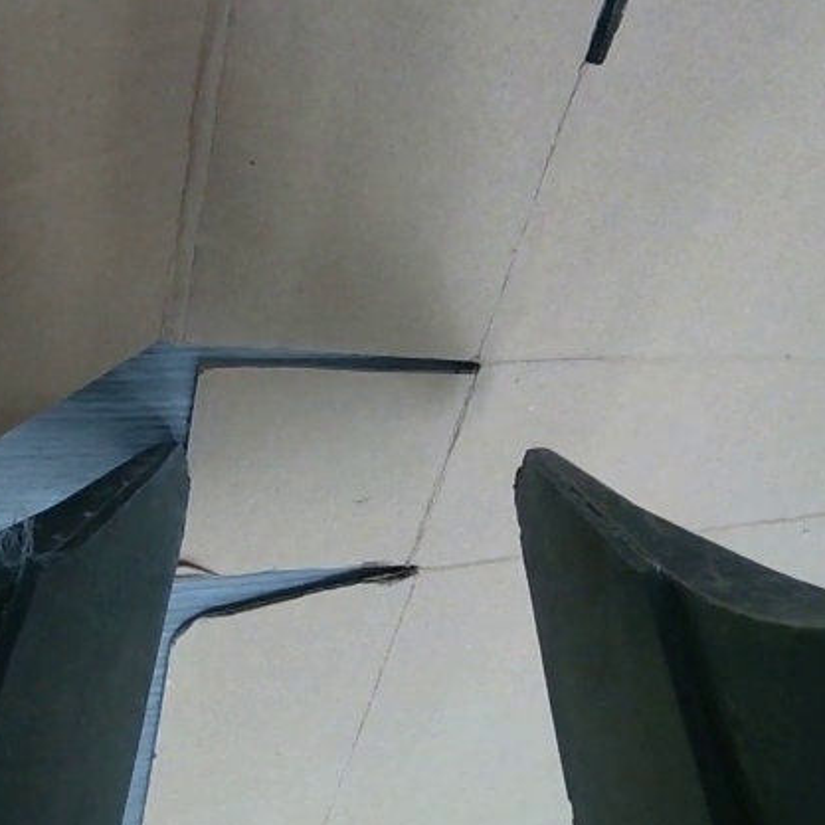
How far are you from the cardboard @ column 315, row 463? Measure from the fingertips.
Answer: 0.013 m
